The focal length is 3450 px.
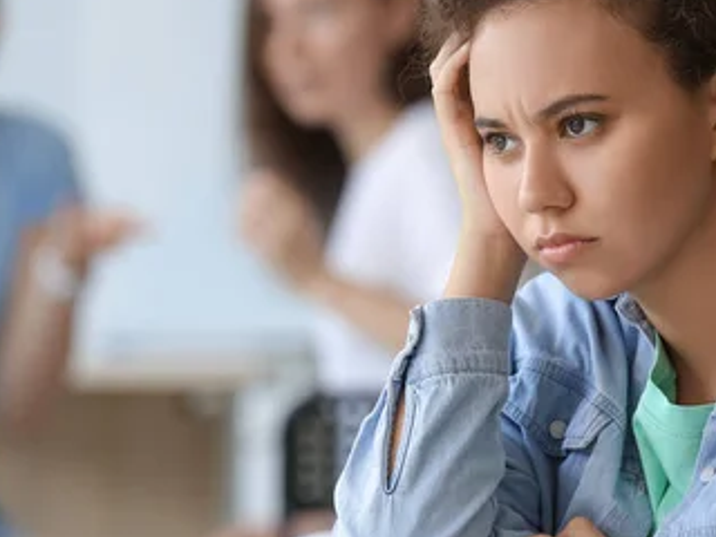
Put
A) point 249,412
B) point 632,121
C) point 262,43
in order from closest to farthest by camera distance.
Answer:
point 632,121
point 262,43
point 249,412

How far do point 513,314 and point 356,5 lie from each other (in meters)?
3.39

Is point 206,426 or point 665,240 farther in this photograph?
point 206,426

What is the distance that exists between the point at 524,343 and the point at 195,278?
212 inches

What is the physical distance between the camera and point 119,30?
8.21 m

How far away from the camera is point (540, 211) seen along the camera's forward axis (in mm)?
2510

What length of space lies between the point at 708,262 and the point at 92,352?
5657 mm

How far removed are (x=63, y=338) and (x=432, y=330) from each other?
408 cm

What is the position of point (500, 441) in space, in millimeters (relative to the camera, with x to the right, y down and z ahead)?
(108, 131, 2617)

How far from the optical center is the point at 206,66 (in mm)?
8193

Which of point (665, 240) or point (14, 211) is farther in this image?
point (14, 211)

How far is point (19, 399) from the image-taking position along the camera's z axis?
6672mm

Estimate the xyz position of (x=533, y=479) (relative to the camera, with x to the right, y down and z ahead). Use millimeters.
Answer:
(140, 169, 2762)

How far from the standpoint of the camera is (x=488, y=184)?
2623 mm

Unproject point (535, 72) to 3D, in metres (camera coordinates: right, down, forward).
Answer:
(0.13, -0.14, 2.53)

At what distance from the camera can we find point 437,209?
540 cm

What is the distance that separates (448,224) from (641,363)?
261 centimetres

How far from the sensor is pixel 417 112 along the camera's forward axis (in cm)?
581

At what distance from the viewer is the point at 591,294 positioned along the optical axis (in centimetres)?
253

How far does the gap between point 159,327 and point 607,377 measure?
18.1ft

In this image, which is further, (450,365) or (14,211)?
(14,211)

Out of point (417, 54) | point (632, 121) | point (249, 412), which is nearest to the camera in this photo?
point (632, 121)

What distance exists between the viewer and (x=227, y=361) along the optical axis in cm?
801
